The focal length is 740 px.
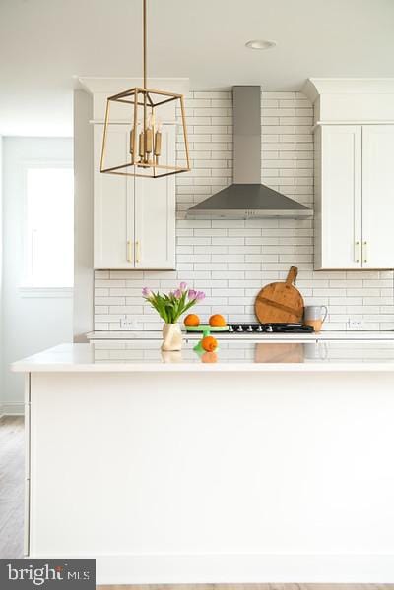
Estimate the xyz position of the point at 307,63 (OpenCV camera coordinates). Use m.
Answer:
(0.75, -1.58, 5.07)

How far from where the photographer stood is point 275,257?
5.77 metres

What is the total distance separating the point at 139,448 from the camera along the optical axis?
3.19 meters

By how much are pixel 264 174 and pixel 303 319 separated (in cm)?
116

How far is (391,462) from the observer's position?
3207 mm

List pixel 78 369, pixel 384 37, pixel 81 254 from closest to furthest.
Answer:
pixel 78 369 < pixel 384 37 < pixel 81 254

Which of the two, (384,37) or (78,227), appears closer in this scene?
(384,37)

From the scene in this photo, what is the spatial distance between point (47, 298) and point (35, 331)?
368mm

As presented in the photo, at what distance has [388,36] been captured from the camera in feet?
15.0

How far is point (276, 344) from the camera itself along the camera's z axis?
3.88 meters

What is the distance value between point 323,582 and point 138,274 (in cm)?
305

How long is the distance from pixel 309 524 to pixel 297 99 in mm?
3586

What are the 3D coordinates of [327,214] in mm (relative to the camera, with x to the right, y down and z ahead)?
(955, -588, 5453)

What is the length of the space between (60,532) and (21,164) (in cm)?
521

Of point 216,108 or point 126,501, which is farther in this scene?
point 216,108

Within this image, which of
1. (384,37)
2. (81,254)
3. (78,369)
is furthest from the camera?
(81,254)

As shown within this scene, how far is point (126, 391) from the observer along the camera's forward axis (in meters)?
3.17

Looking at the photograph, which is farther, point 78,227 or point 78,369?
point 78,227

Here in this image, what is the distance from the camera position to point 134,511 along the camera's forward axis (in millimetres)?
3189

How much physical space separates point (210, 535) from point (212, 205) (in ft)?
8.91

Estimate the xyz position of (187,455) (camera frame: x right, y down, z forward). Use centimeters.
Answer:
(-4, 69, 320)

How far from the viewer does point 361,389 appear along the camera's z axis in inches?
126

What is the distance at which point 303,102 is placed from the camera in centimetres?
576
